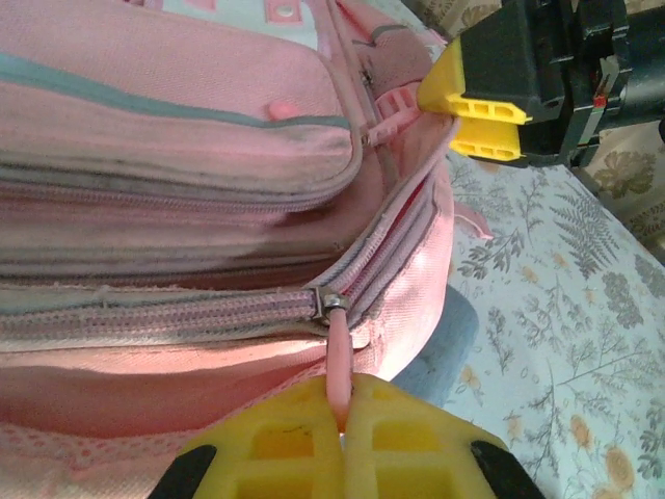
distant one of point x=600, y=44, point x=183, y=315: Point x=600, y=44.
point x=501, y=23 vs point x=634, y=333 farther: Point x=634, y=333.
sensor-to-point x=400, y=86 distance: 0.261 meters.
